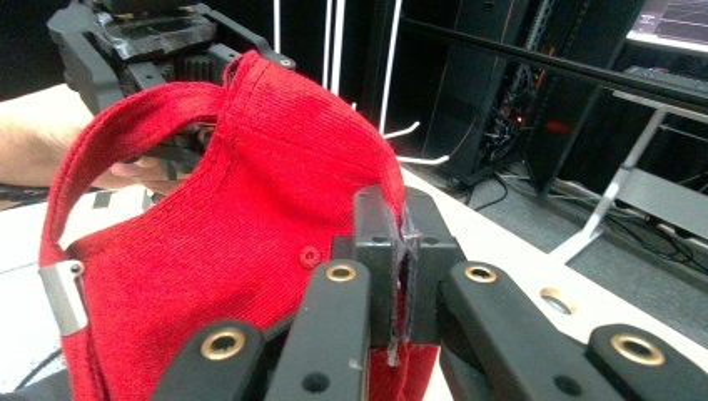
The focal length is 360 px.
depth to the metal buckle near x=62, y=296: 9.3 cm
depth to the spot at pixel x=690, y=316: 135.1 cm
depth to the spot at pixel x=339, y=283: 6.8 cm
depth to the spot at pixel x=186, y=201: 11.1 cm
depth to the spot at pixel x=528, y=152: 207.6 cm
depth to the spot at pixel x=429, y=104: 160.9 cm
